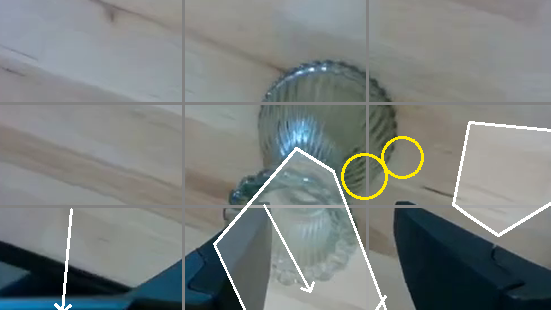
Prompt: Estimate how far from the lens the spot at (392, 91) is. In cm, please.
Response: 17.0

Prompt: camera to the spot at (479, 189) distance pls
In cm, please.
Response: 17.7

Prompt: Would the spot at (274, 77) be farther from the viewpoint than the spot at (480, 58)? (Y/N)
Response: Y

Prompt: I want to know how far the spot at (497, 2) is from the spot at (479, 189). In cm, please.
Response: 8.9

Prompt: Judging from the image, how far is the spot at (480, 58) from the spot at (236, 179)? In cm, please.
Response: 13.9

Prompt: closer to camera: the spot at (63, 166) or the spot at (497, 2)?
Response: spot at (497, 2)

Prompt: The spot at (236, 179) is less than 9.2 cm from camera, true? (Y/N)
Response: N

